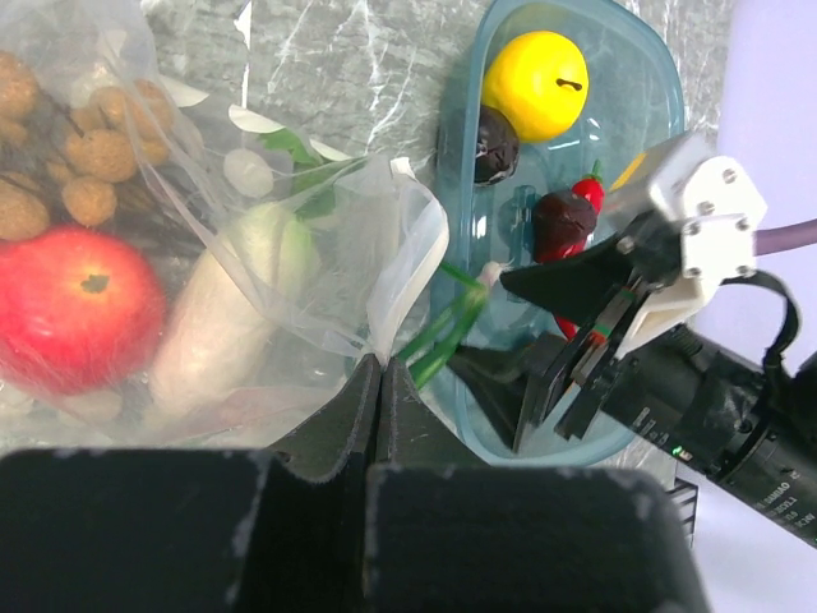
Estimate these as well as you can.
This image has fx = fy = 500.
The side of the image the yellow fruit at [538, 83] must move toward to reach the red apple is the left.
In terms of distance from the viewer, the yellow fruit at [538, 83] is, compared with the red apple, farther.
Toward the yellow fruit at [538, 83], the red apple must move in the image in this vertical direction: up.
